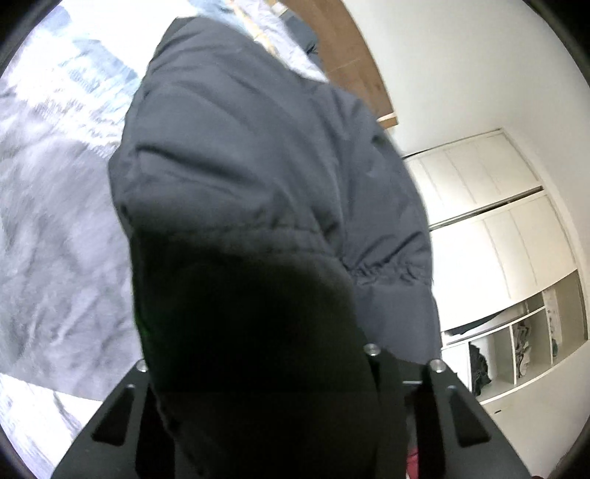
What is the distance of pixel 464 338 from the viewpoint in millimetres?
1260

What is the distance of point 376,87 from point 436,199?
1.05 meters

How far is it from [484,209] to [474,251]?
1.346 feet

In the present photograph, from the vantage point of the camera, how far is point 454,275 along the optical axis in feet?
4.58

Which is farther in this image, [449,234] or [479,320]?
[449,234]

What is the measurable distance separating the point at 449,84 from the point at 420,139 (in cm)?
65.5

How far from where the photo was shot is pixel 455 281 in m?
1.38

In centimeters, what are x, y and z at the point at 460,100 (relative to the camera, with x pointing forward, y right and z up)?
(124.0, 146.6, 129.8)

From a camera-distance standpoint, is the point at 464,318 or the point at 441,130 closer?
the point at 464,318

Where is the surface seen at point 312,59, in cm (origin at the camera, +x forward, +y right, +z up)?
(101.8, 12.6, 114.8)

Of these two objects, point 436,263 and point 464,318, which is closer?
point 464,318

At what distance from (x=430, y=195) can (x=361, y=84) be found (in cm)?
110.0

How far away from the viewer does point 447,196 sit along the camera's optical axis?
1610 mm

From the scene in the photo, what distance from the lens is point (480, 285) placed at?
1255 mm

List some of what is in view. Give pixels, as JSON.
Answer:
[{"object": "wooden headboard", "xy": [354, 55]}, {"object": "large black padded jacket", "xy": [258, 166]}]

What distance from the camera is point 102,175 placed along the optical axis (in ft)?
0.33

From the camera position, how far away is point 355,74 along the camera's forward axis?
117.7 cm

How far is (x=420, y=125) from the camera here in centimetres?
157.9
